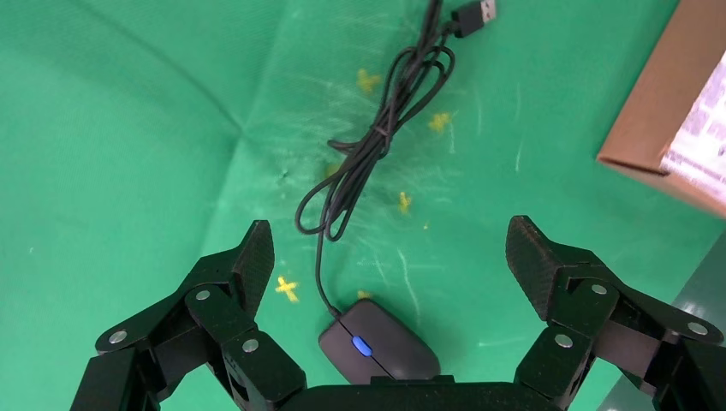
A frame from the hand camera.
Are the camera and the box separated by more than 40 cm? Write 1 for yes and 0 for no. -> 0
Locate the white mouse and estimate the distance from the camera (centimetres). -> not in the image
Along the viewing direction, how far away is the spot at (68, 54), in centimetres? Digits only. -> 18.9
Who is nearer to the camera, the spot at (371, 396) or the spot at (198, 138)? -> spot at (371, 396)
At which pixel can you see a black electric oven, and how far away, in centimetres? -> not in this picture
